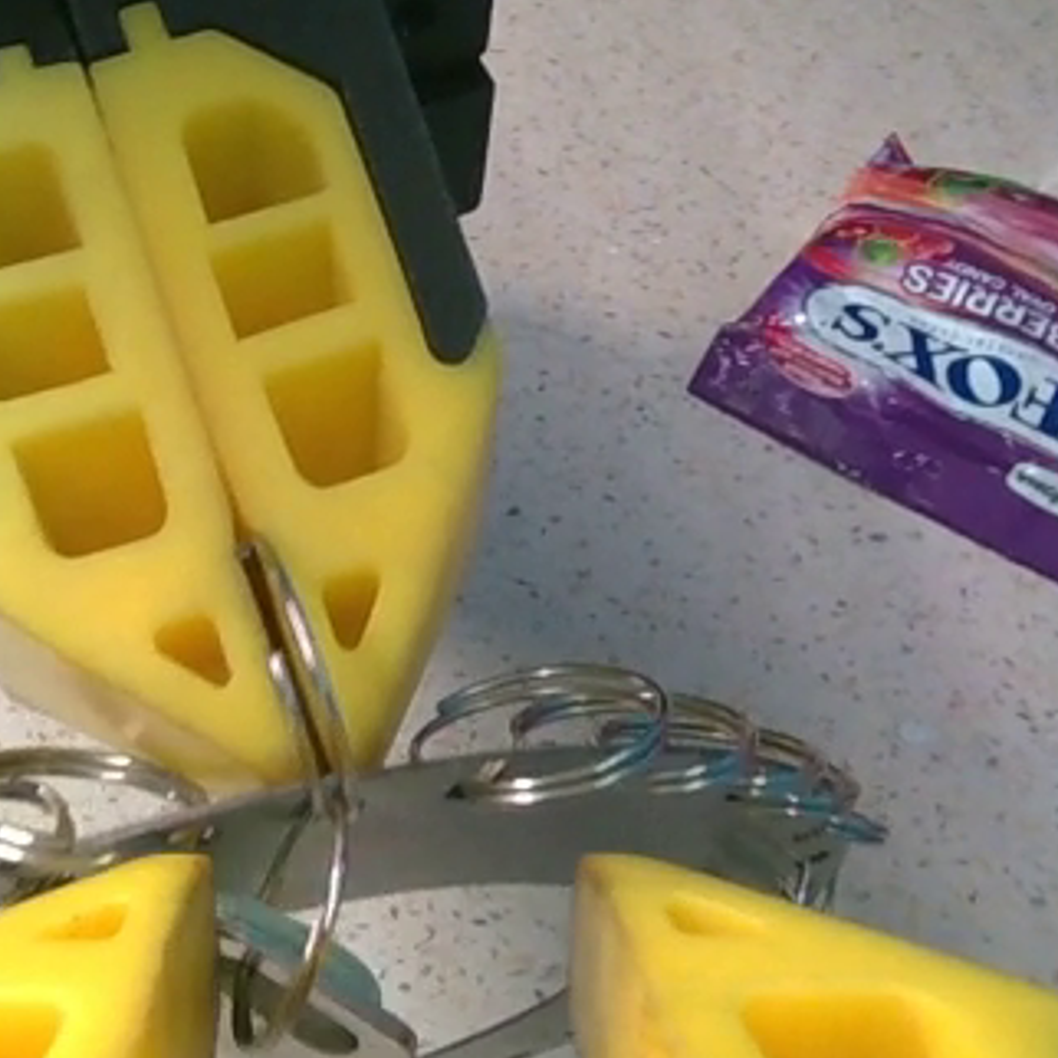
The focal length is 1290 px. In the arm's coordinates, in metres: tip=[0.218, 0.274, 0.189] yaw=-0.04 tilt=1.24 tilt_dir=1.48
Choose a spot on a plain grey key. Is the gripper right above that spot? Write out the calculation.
Plain grey key: pixel (340, 1039)
Spot straight below the gripper: (373, 998)
Error right in the image ≈ -0.002 m
Error up in the image ≈ -0.001 m
Image right, in the arm's axes = (cos(yaw), sin(yaw)) = (cos(-0.04), sin(-0.04)) = (0.999, -0.040)
Image up, in the arm's axes = (-sin(yaw), cos(yaw)) = (0.040, 0.999)
Move = error right * image right + error up * image up = -0.002 * (0.999, -0.040) + (-0.001) * (0.040, 0.999) = (-0.002, -0.001) m
Goal = tip + move = (0.218, 0.274) + (-0.002, -0.001) = (0.216, 0.273) m
Distance to move = sqrt((-0.002)^2 + (-0.001)^2) = 0.002 m
Lined up (within 0.02 m)? 0.002 < 0.02, so yes
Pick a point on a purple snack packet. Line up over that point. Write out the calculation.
Purple snack packet: pixel (964, 349)
Spot straight below the gripper: (373, 998)
Error right in the image ≈ 0.195 m
Error up in the image ≈ 0.251 m
Image right, in the arm's axes = (cos(yaw), sin(yaw)) = (cos(-0.04), sin(-0.04)) = (0.999, -0.040)
Image up, in the arm's axes = (-sin(yaw), cos(yaw)) = (0.040, 0.999)
Move = error right * image right + error up * image up = 0.195 * (0.999, -0.040) + 0.251 * (0.040, 0.999) = (0.205, 0.243) m
Goal = tip + move = (0.218, 0.274) + (0.205, 0.243) = (0.423, 0.517) m
Distance to move = sqrt(0.205^2 + 0.243^2) = 0.318 m
Lined up before the move (within 0.02 m)? 0.318 >= 0.02, so no
